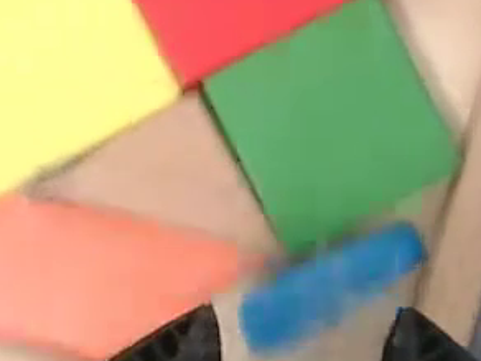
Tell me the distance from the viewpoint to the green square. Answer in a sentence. The estimated depth of the green square from the camera is 14.7 centimetres.
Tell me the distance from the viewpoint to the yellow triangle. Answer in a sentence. The estimated depth of the yellow triangle from the camera is 14.8 centimetres.
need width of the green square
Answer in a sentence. To fit around the green square, the fingers should spread 3.9 centimetres.
